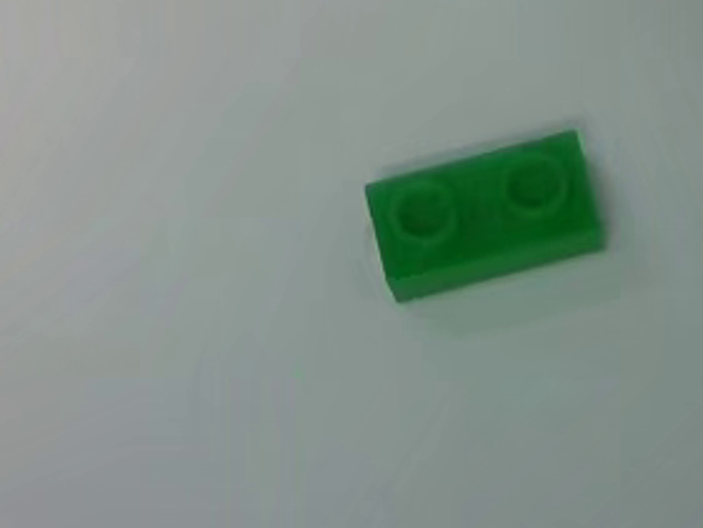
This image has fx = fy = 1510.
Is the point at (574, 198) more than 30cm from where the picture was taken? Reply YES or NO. NO
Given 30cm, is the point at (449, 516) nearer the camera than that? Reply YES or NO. YES
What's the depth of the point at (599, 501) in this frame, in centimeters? Its depth is about 20.1cm.
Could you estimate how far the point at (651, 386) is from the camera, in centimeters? 20.4cm or so.
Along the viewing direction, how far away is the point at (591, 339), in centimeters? Its depth is about 20.7cm.
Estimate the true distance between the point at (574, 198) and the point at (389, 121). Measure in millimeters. Estimated: 33mm.
